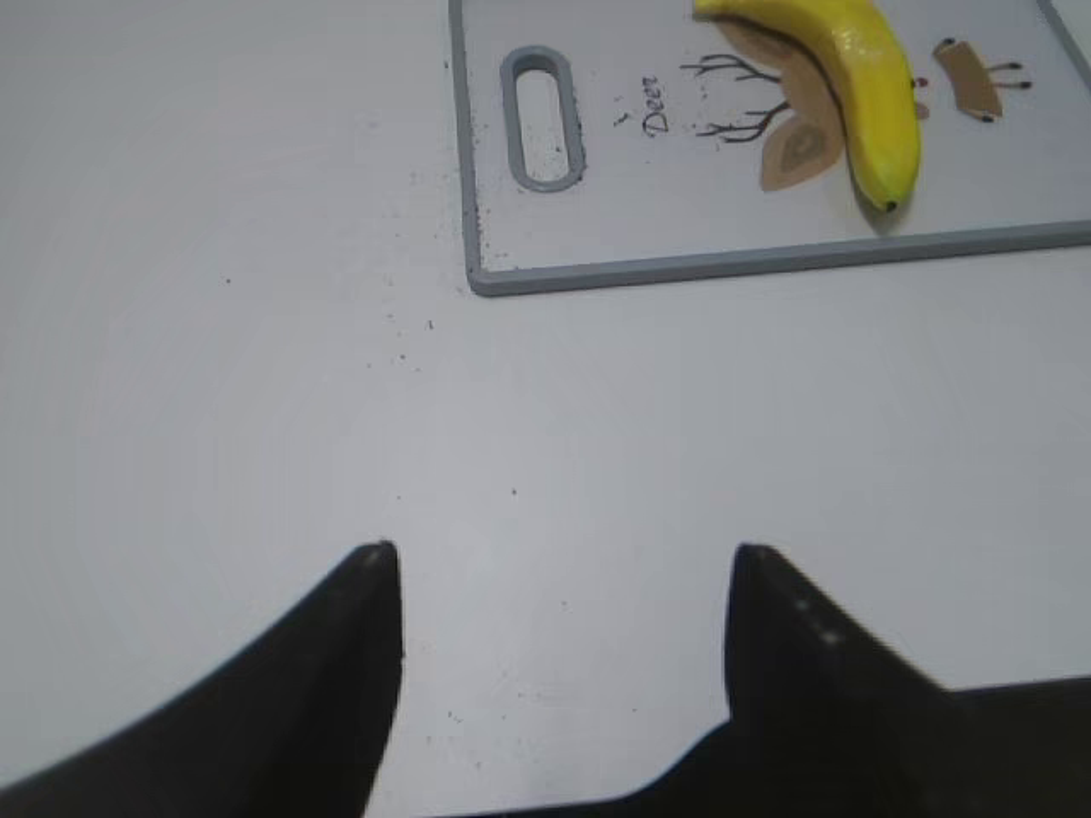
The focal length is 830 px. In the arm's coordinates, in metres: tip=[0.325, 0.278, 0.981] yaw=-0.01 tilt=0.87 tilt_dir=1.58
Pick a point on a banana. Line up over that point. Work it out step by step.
Banana: pixel (846, 34)
Going straight down, the gripper lands at: (568, 764)
Gap right in the picture ≈ 0.148 m
Gap up in the picture ≈ 0.352 m
Picture right, in the arm's axes = (cos(yaw), sin(yaw)) = (cos(-0.01), sin(-0.01)) = (1.000, -0.010)
Picture up, in the arm's axes = (-sin(yaw), cos(yaw)) = (0.010, 1.000)
Move = gap right · picture right + gap up · picture up = 0.148 · (1.000, -0.010) + 0.352 · (0.010, 1.000) = (0.152, 0.351) m
Target = tip + move = (0.325, 0.278) + (0.152, 0.351) = (0.477, 0.629) m
Distance to move = √(0.152² + 0.351²) = 0.382 m
Lined up before the move (within 0.02 m)? 0.382 ≥ 0.02, so no
